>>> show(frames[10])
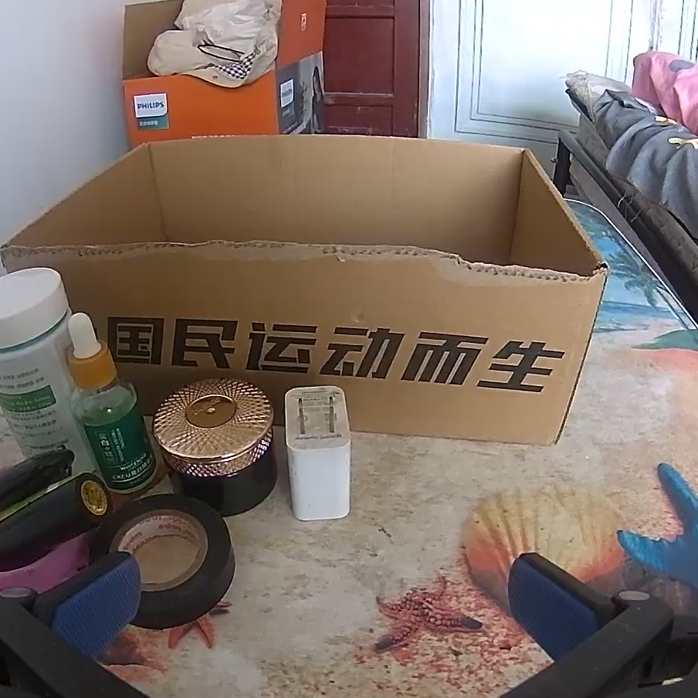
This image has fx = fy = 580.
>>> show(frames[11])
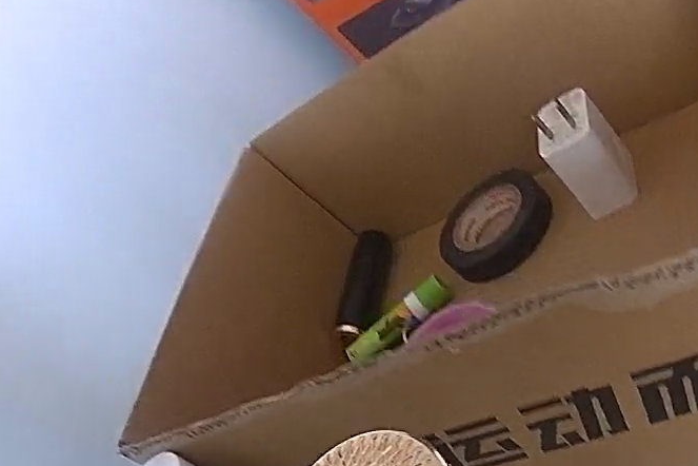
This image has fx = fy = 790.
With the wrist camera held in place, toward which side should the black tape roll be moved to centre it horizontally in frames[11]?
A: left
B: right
A
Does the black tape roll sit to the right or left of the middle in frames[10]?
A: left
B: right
A
